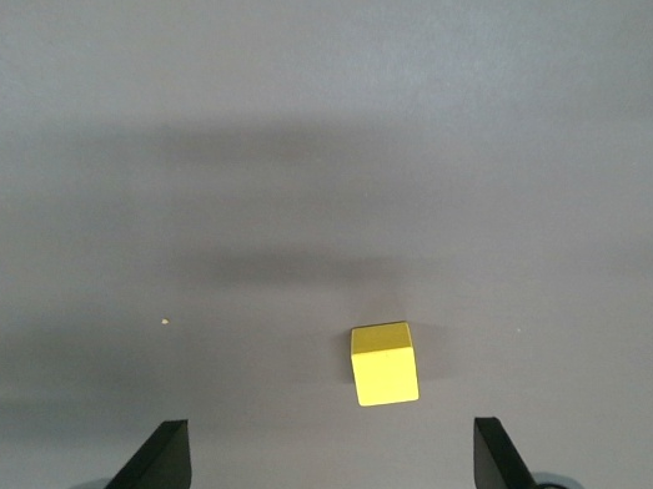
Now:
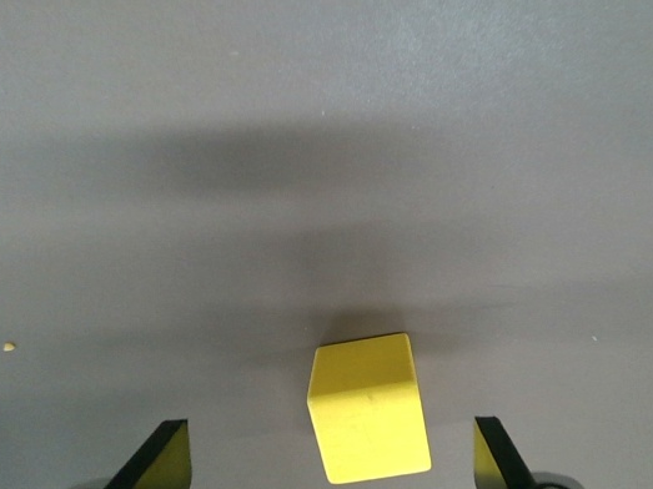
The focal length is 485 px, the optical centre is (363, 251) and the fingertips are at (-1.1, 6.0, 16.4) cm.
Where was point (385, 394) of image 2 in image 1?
[395, 354]
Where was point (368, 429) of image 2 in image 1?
[385, 373]
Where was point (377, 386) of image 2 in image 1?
[390, 349]
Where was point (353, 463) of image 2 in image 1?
[375, 393]
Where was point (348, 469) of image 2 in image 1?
[372, 396]
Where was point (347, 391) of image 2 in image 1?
[374, 351]
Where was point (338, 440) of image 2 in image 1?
[367, 379]
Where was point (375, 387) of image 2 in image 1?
[389, 349]
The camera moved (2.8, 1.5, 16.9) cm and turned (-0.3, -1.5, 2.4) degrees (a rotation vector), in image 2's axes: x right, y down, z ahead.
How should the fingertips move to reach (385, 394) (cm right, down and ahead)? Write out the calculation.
In image 1: (395, 354)
Lens distortion: small
Without the rotation = (395, 354) rotated by (0.3, 1.5, -2.4) degrees = (412, 350)
Parallax in y = 350 - 394 = -44 px
Pixels from centre = 350 - 251 = 99 px
Depth = (focal length × move down - pixels from centre × move ahead) / parallax = (485 × 1.5 - 99 × 16.9) / (-44) = (727.5 - 1673.1) / (-44) = -945.6 / (-44) = 21.5 cm
Right of the camera = (x - centre x) × depth / focal length = (385 - 363) × 21.5 / 485 = 1.0 cm
Down from the camera = (y - centre y) × depth / focal length = (394 - 251) × 21.5 / 485 = 6.3 cm
Offset = (right, down, depth) - fingertips = (1.0, 6.3, 21.5) - (-1.1, 6.0, 16.4) = (2.1, 0.3, 5.1) cm
Is that point where the fingertips would close? no
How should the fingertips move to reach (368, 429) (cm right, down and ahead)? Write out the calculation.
In image 1: (385, 373)
Lens distortion: small
Without the rotation = (385, 373) rotated by (0.3, 1.5, -2.4) degrees = (403, 369)
Parallax in y = 369 - 429 = -60 px
Pixels from centre = 369 - 251 = 118 px
Depth = (focal length × move down - pixels from centre × move ahead) / parallax = (485 × 1.5 - 118 × 16.9) / (-60) = (727.5 - 1994.2) / (-60) = -1266.7 / (-60) = 21.1 cm
Right of the camera = (x - centre x) × depth / focal length = (368 - 363) × 21.1 / 485 = 0.2 cm
Down from the camera = (y - centre y) × depth / focal length = (429 - 251) × 21.1 / 485 = 7.7 cm
Offset = (right, down, depth) - fingertips = (0.2, 7.7, 21.1) - (-1.1, 6.0, 16.4) = (1.3, 1.7, 4.7) cm
Is that point where the fingertips would close? no
